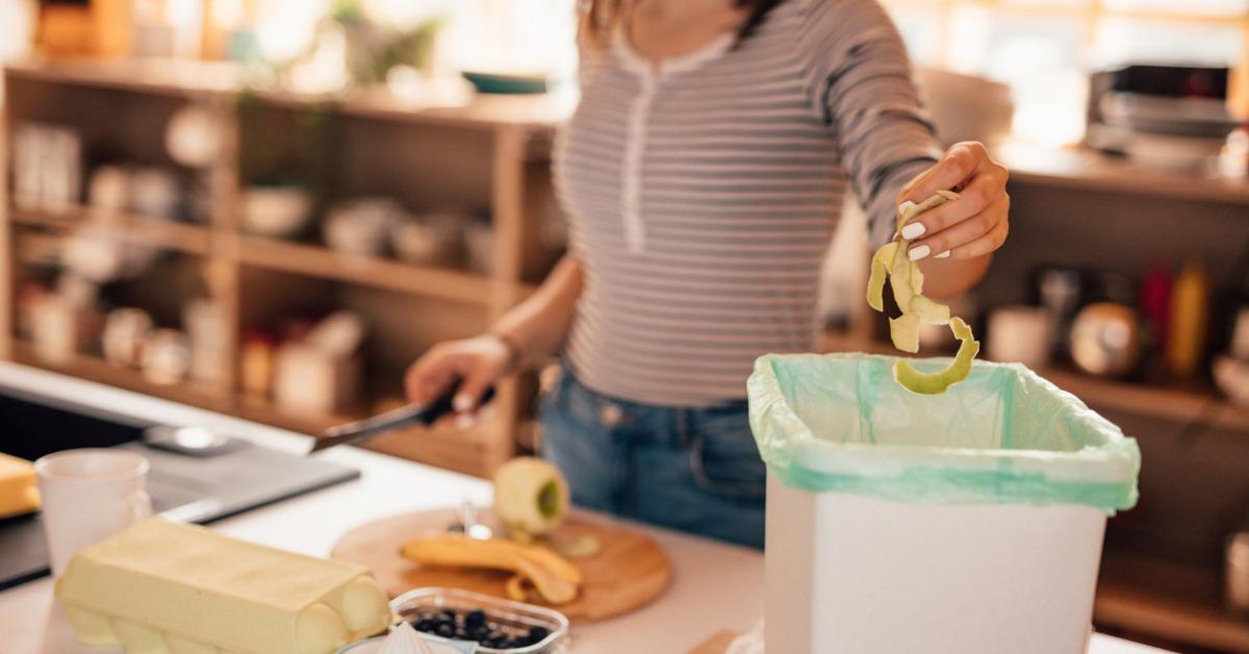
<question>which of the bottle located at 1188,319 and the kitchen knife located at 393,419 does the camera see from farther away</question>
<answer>bottle</answer>
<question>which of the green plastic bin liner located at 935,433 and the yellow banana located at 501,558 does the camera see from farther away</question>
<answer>yellow banana</answer>
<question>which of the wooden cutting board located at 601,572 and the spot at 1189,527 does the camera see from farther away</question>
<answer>spot at 1189,527</answer>
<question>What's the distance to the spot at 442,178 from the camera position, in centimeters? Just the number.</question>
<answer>375.9</answer>
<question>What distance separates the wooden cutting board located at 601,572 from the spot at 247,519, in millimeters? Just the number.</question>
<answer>369</answer>
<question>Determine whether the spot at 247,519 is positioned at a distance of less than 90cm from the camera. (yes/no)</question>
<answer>No.</answer>
